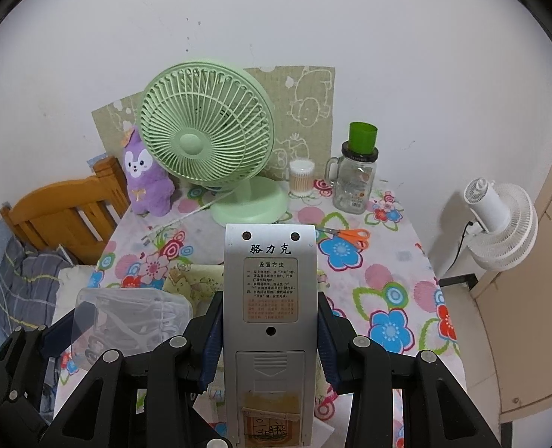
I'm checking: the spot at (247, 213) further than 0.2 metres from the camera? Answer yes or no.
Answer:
yes
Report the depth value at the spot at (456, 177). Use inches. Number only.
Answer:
21.9
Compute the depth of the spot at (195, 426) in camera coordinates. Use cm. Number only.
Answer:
5.6
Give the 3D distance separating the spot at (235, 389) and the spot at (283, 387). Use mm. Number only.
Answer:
22
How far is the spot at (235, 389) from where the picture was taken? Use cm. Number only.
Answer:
8.3
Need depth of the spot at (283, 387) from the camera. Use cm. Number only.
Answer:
8.5
